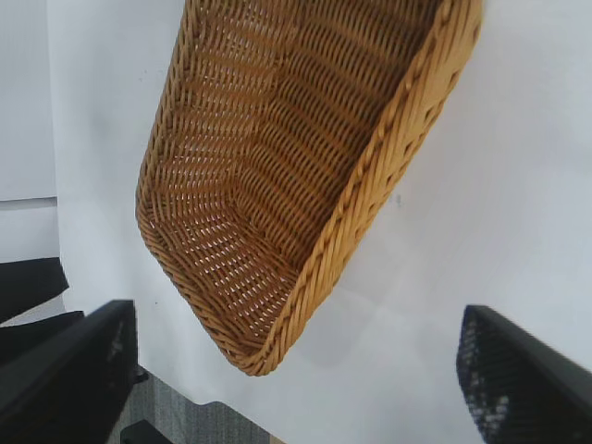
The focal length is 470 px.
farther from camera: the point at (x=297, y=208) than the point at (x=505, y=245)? yes
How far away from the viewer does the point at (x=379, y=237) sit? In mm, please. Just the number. 317
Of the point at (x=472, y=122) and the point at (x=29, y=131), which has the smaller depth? point at (x=472, y=122)
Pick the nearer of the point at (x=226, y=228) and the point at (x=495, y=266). point at (x=495, y=266)
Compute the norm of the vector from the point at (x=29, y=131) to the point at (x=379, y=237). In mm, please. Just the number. 551
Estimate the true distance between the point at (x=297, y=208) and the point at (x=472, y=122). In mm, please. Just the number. 140
